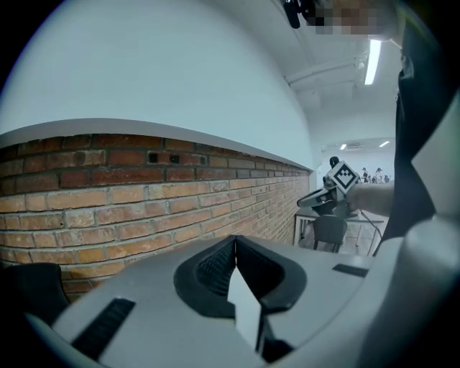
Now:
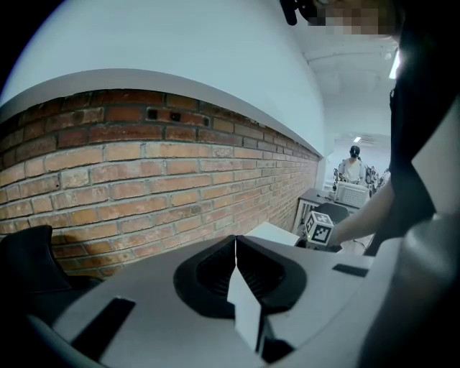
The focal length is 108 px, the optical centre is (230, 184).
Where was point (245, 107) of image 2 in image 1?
[237, 145]
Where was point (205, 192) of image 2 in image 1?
[206, 225]
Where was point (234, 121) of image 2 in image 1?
[228, 156]
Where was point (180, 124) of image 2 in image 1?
[179, 166]
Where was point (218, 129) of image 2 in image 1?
[214, 166]
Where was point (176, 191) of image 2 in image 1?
[179, 228]
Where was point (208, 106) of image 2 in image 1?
[204, 146]
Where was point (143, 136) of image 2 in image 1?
[146, 179]
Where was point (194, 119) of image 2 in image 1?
[192, 160]
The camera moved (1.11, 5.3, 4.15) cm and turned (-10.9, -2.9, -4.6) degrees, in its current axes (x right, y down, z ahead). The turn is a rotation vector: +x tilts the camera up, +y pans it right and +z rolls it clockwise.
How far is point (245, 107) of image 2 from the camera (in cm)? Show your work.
Match in image 1: (237, 145)
Lens distortion: too large to triangulate
Depth ≈ 35.7 cm
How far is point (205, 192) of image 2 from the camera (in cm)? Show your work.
Match in image 1: (206, 225)
Lens distortion: small
With the camera's turn undone = (206, 225) rotated by (10.9, 2.9, 4.6) degrees = (211, 201)
Disparity in y = 201 − 192 = 9 px, too small to triangulate
Depth ≈ 44.6 cm
